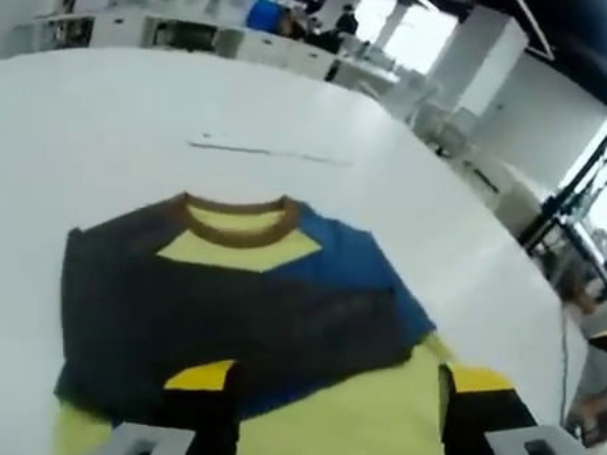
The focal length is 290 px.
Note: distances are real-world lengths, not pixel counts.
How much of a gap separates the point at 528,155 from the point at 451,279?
4818 millimetres

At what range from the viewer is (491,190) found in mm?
4169

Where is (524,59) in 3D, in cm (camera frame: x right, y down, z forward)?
(371.1, -307.8, 332.2)

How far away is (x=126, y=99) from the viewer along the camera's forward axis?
417 millimetres

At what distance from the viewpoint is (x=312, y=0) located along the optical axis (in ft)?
12.802

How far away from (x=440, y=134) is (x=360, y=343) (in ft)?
12.115

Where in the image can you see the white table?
(52,156)

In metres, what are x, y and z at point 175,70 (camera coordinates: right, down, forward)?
(-0.327, -0.390, 0.596)

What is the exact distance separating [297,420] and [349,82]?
3.460 meters

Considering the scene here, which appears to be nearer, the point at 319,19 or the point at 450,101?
the point at 450,101

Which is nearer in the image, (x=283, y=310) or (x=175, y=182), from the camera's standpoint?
(x=283, y=310)

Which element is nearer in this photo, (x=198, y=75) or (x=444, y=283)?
(x=444, y=283)

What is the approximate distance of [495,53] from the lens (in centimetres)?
291.1

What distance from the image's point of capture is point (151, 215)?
0.257m

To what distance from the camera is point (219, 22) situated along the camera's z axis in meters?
1.694

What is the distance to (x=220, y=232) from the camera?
276mm

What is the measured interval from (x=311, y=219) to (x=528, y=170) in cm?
491.4

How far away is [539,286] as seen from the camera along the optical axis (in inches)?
19.16
